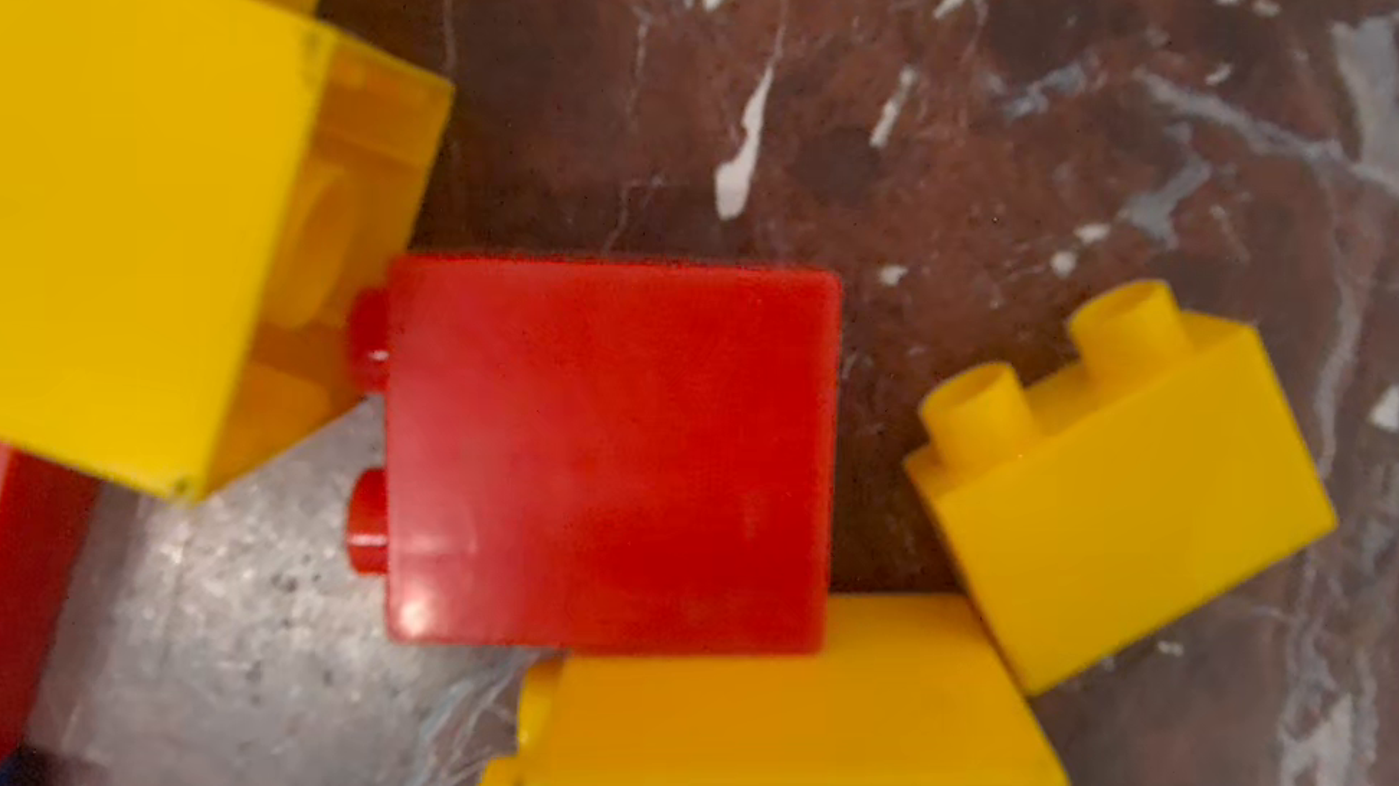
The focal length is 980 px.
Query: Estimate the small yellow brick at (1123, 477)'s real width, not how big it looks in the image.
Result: Maybe 3.2 cm.
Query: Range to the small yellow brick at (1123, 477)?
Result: The depth is 8.6 cm.
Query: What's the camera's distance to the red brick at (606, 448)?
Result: Roughly 8.1 cm.
